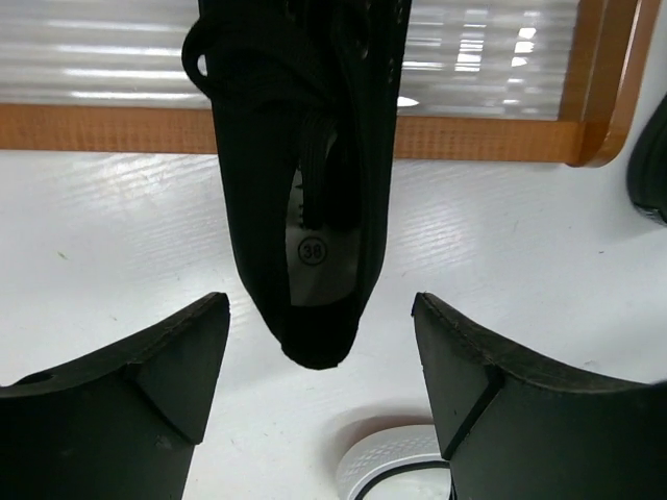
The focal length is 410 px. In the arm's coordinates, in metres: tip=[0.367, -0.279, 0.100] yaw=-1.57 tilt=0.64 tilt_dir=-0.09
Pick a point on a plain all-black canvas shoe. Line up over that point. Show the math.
Plain all-black canvas shoe: at (302, 78)
Going straight down, the gripper lands at: (320, 295)
Offset right in the image ≈ -0.004 m
Offset up in the image ≈ 0.074 m
Image right, in the arm's axes = (cos(yaw), sin(yaw)) = (cos(-1.57), sin(-1.57)) = (0.001, -1.000)
Image up, in the arm's axes = (-sin(yaw), cos(yaw)) = (1.000, 0.001)
Move = offset right × image right + offset up × image up = -0.004 × (0.001, -1.000) + 0.074 × (1.000, 0.001) = (0.074, 0.004) m
New position = tip + move = (0.367, -0.279) + (0.074, 0.004) = (0.441, -0.275) m
Distance to move = √(0.074² + 0.004²) = 0.074 m
Lined up before the move (within 0.02 m)? 0.074 ≥ 0.02, so no
